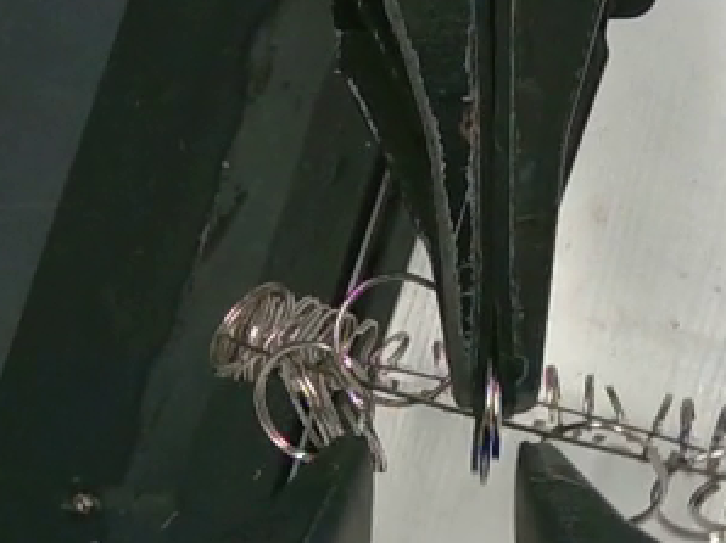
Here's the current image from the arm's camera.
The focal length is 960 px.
range to the spot at pixel [322, 130] - 40.9 centimeters.
closest between the spot at pixel [627, 541] and the spot at pixel [239, 54] - The spot at pixel [627, 541].
camera range to the spot at pixel [471, 169] - 13.3 centimeters.
nearest to cam (the spot at pixel [693, 176]|the spot at pixel [35, 364]) - The spot at pixel [693, 176].
lens-to-spot at pixel [386, 519] distance - 37.1 centimeters.
estimated 3D distance, the spot at pixel [693, 176] to the spot at pixel [239, 54] - 19.7 centimeters.
dist the spot at pixel [322, 130] to the spot at pixel [35, 364] - 15.9 centimeters.
